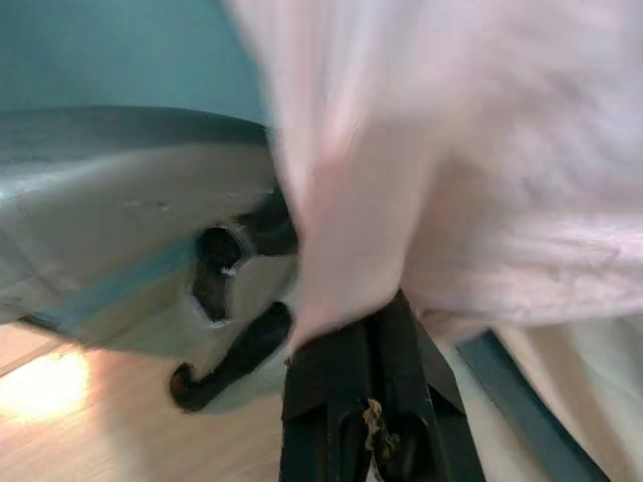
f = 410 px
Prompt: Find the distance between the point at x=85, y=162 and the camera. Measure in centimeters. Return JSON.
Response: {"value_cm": 19.1}

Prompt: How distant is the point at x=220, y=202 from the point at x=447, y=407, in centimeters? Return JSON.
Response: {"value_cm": 20.9}

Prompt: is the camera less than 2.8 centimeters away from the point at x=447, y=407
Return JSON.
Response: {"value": false}

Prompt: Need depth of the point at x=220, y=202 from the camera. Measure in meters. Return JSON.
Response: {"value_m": 0.252}

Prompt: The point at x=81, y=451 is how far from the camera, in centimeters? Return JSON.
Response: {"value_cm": 55.9}

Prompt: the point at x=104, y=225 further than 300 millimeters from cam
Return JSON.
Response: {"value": false}

